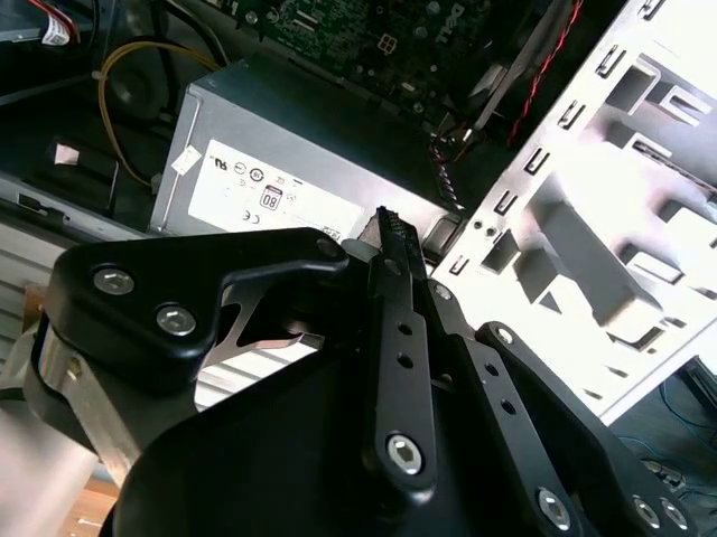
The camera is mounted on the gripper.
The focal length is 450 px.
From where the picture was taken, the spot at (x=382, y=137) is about 27 centimeters away.
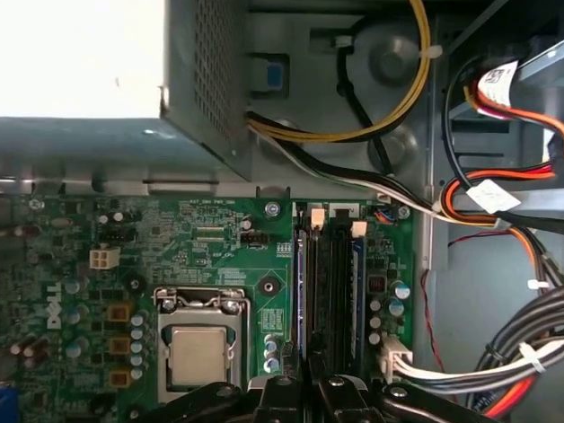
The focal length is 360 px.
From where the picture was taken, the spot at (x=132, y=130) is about 7 centimeters away.
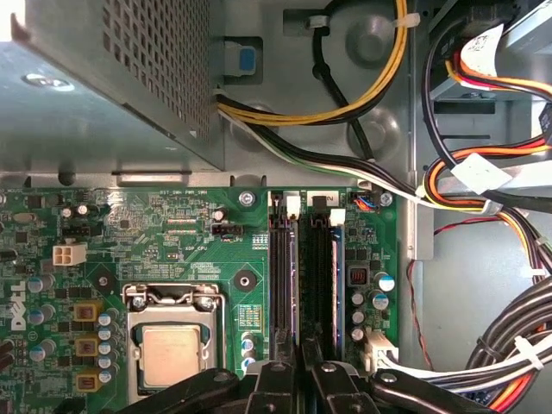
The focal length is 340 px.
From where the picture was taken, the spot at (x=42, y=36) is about 4 centimeters away.
